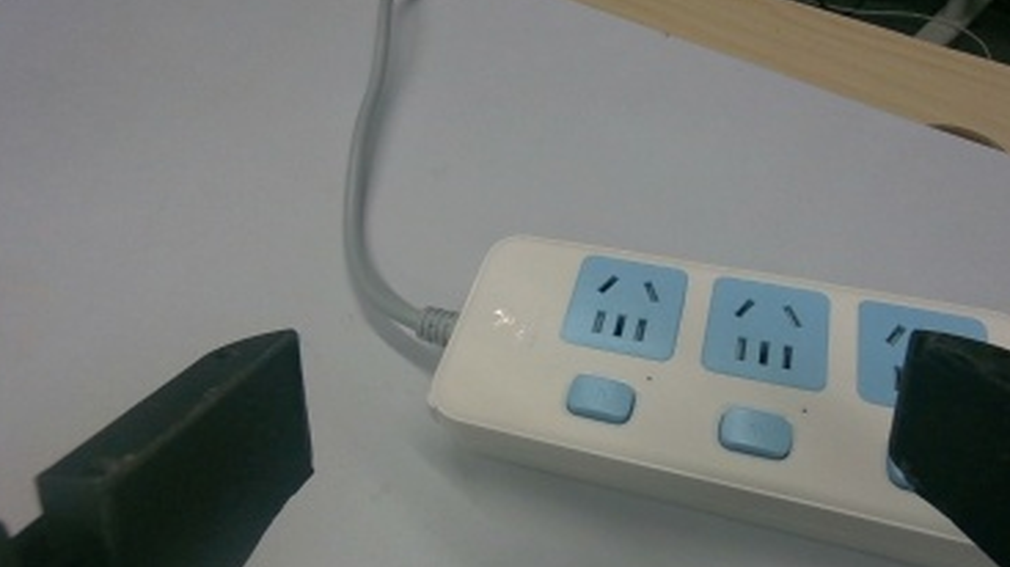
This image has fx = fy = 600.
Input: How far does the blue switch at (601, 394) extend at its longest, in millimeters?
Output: It comes to about 19 millimeters.
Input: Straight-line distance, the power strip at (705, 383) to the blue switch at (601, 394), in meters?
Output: roughly 0.030 meters
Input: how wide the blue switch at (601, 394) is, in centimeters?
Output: 1.2 centimeters
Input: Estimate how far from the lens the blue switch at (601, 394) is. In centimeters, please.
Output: Depth: 16.7 centimeters.
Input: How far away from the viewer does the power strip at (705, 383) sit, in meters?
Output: Roughly 0.168 meters from the viewpoint.
